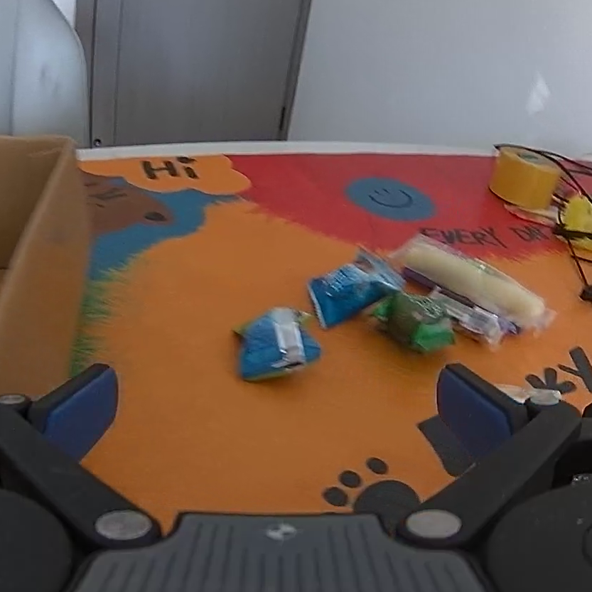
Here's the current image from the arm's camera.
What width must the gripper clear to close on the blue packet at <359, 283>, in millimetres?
32 millimetres.
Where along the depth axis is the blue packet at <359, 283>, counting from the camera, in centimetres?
34.7 centimetres.
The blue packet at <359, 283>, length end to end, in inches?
2.3 inches.
